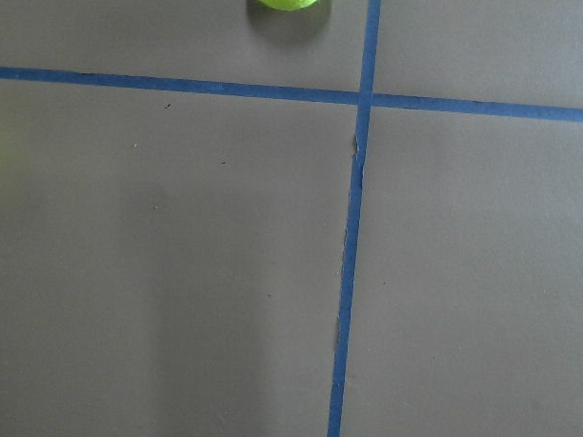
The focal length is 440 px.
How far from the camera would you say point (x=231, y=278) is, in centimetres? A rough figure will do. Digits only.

36

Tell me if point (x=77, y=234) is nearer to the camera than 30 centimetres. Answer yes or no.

no

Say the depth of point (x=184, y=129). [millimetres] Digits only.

360

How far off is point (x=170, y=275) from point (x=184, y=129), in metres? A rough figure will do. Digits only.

0.12

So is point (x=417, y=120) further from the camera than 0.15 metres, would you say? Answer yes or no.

yes

